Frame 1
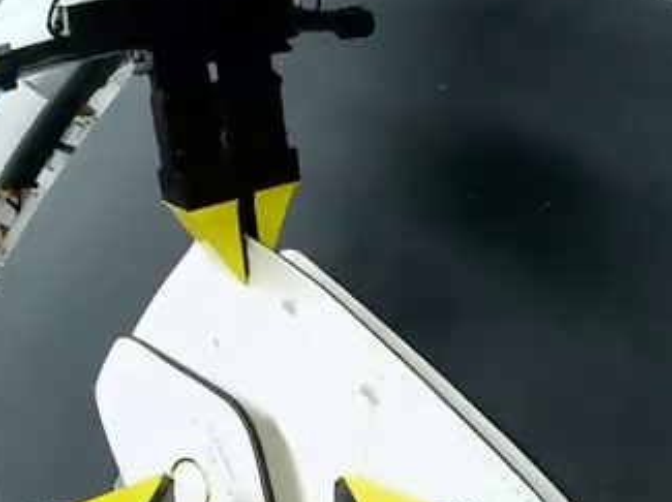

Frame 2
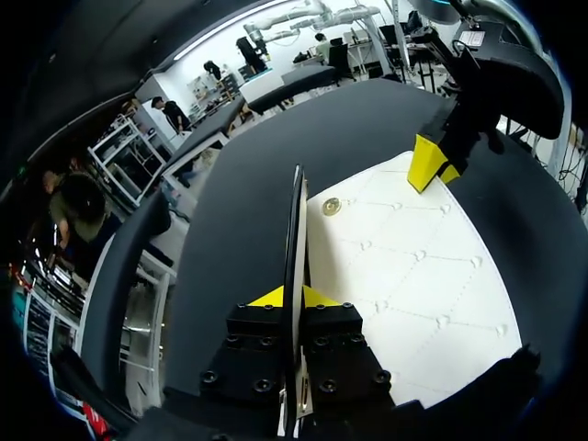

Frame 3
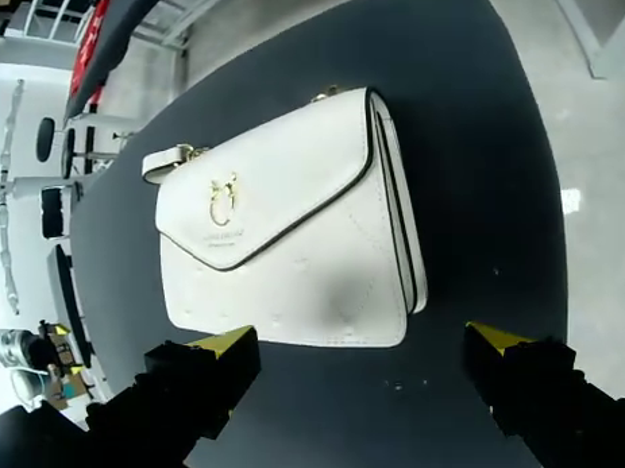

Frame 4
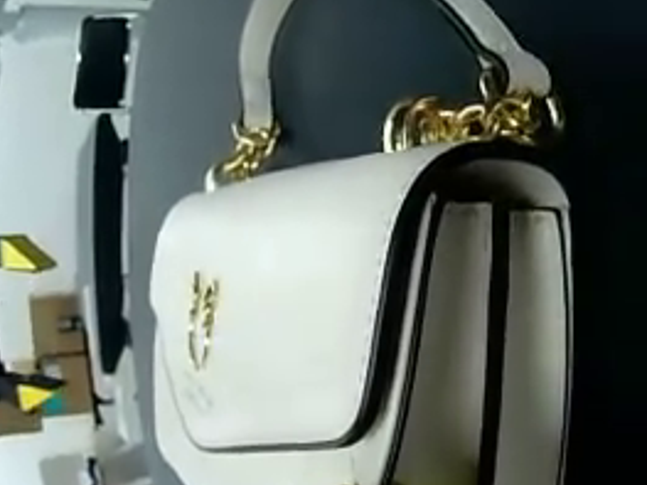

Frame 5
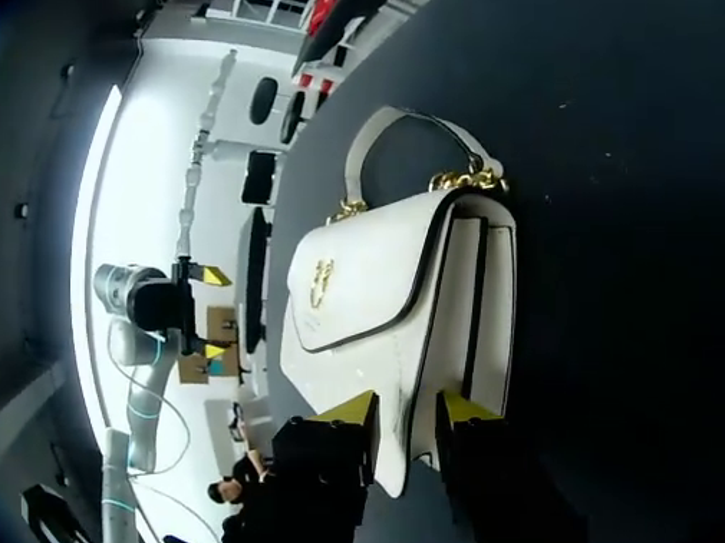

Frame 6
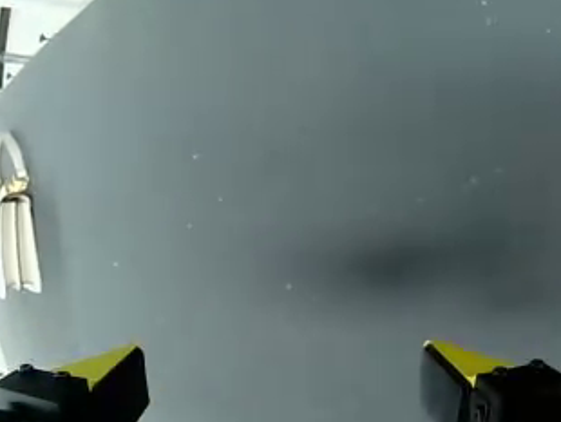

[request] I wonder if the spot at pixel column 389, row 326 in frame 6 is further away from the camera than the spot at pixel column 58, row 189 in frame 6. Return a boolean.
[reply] False
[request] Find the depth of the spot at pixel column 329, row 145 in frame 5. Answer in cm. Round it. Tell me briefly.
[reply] Roughly 40 centimeters from the viewpoint.
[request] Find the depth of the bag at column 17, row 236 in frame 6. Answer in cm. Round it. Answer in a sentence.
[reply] The depth is 42 centimeters.
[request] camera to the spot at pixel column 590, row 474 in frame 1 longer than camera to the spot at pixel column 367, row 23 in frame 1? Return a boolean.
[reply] False
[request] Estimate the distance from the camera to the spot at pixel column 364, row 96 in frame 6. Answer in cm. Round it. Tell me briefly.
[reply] Estimated at 18 centimeters.
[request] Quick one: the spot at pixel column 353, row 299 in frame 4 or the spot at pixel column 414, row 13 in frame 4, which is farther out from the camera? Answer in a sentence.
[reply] The spot at pixel column 414, row 13 in frame 4 sits farther back.
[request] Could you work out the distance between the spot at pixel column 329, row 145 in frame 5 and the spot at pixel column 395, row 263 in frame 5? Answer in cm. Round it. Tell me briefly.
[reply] Estimated: 33 centimeters.
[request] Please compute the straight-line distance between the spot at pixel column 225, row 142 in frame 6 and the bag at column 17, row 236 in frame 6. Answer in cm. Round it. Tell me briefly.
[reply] Roughly 37 centimeters.
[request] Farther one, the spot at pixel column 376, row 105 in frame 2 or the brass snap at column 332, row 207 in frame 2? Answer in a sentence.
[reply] I'd go with the spot at pixel column 376, row 105 in frame 2.
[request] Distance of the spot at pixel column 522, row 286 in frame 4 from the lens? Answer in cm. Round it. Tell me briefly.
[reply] Looks like 11 centimeters.
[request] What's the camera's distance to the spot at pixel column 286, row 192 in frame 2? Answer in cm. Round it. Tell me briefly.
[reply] 33 centimeters from the camera.
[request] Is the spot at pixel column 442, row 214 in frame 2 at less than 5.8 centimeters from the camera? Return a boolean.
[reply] False
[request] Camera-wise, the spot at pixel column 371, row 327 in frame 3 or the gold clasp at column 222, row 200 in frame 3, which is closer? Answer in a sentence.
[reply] Pretty sure it's the spot at pixel column 371, row 327 in frame 3.
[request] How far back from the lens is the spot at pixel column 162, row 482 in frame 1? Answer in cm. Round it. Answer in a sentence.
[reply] I'd say 10 centimeters.
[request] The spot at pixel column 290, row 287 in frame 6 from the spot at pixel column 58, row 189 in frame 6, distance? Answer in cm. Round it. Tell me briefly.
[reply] ~31 centimeters
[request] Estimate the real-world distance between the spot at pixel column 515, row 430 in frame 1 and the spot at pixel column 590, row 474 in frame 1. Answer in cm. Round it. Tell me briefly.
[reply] 4 centimeters
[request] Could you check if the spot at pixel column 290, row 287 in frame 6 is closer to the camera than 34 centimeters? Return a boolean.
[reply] True
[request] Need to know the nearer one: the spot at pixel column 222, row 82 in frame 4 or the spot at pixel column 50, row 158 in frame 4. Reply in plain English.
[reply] The spot at pixel column 222, row 82 in frame 4, I think.
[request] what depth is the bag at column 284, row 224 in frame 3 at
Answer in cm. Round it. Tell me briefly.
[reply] 14 centimeters from the camera.
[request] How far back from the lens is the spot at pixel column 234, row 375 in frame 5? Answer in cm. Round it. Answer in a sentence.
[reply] Its depth is about 251 centimeters.
